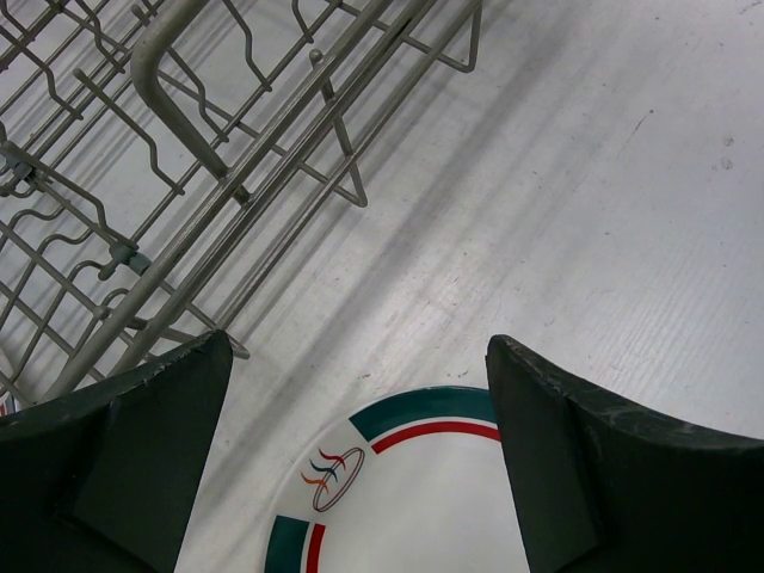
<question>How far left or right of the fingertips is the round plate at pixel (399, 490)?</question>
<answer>right by 20 millimetres</answer>
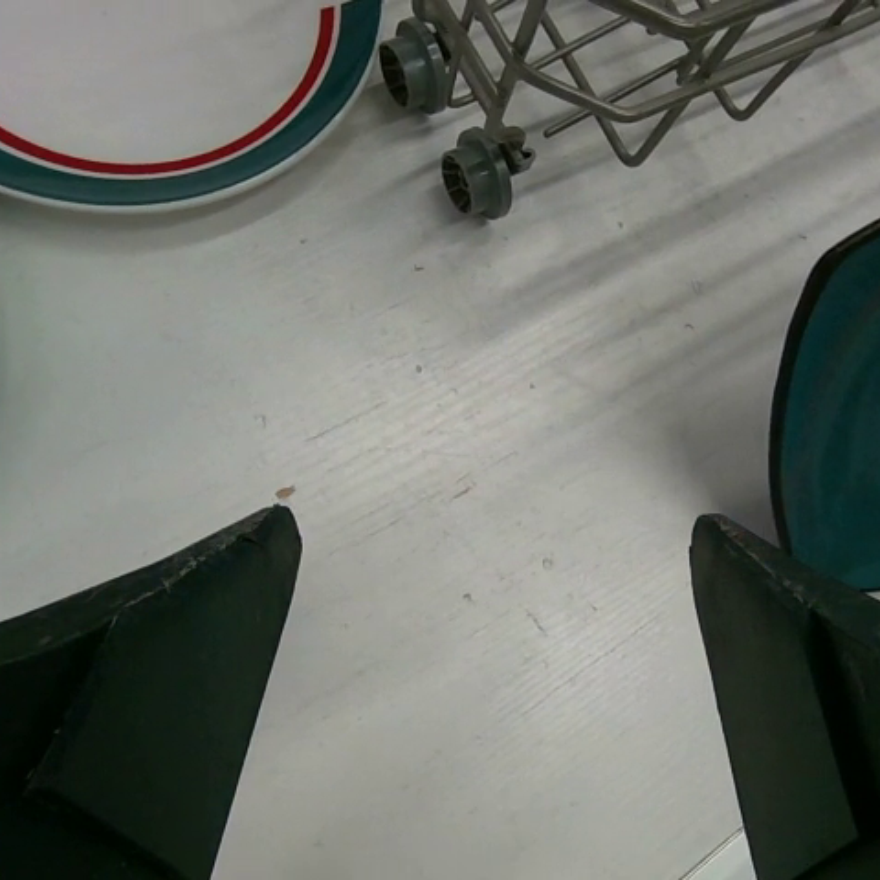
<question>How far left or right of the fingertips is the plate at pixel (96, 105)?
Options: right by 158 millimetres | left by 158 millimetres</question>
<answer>left by 158 millimetres</answer>
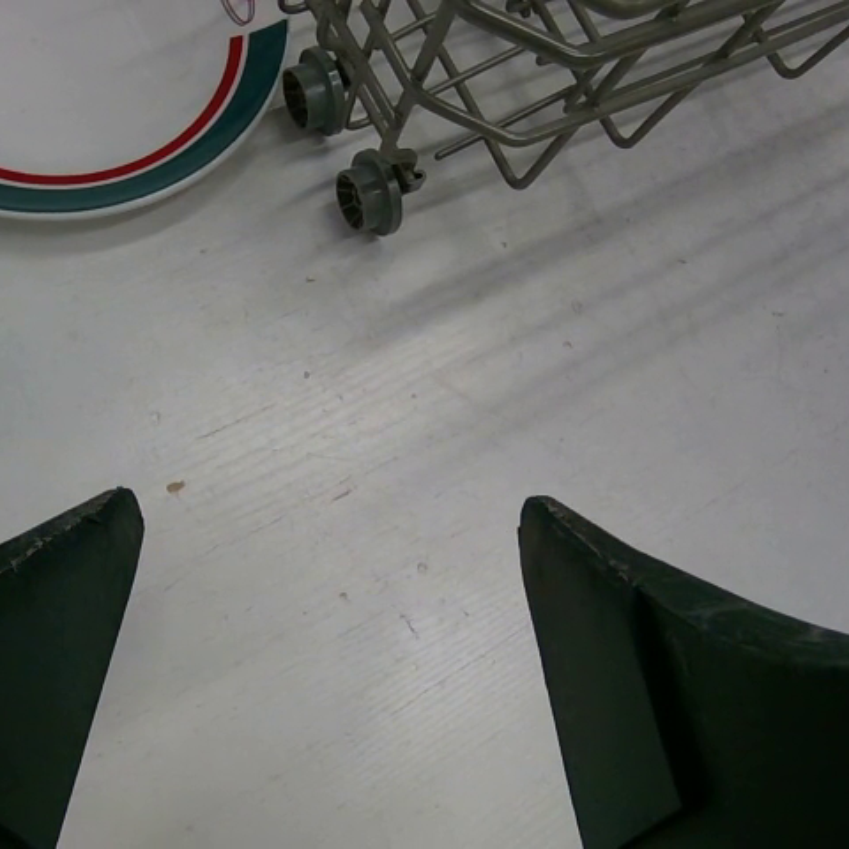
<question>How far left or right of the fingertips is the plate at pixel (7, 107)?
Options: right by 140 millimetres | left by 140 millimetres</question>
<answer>left by 140 millimetres</answer>
